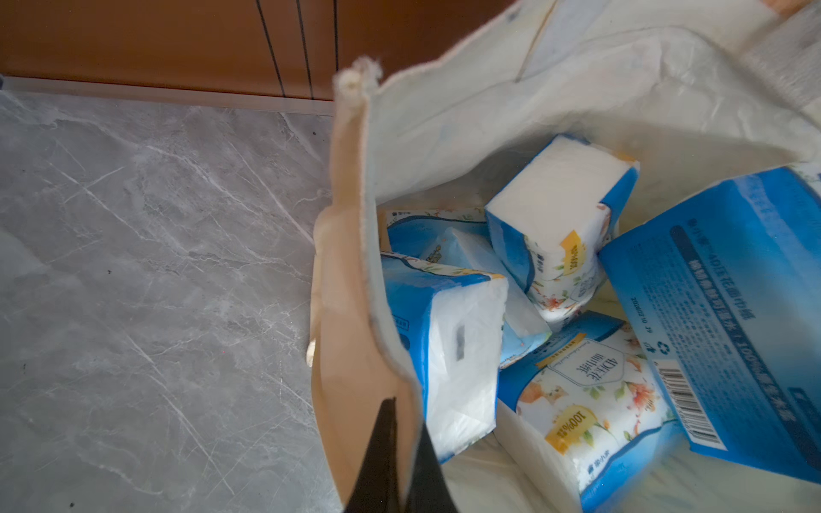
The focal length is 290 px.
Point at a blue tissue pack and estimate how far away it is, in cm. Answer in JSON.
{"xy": [720, 320], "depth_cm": 14.3}
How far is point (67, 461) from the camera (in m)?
0.270
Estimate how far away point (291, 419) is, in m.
0.310
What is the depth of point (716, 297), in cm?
14.2
